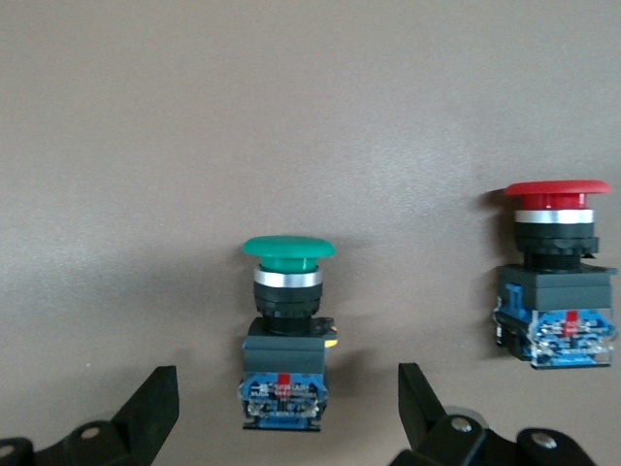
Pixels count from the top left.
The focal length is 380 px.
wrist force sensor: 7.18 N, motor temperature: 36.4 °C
[request] What's the camera depth reading for the spot at pixel [229, 94]? (Unit: meters)
[reply] Roughly 0.176m
[request] Next, the distance between the green button located at [287, 330] and the spot at pixel [229, 94]. (Unit: meters)
[reply] Roughly 0.111m
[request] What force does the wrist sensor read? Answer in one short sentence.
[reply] The wrist force sensor reads 7.18 N.
[request] depth from camera for the green button located at [287, 330]
(Unit: meters)
[reply] Roughly 0.155m
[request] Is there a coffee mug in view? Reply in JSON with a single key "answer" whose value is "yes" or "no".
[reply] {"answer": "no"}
[request] What's the z-distance of the spot at pixel [262, 177] from the camera? (Unit: meters)
[reply] Roughly 0.177m
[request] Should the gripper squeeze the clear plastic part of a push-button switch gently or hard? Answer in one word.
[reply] Gently
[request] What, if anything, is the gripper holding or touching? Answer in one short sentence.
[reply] The gripper doesn't appear to be holding anything.
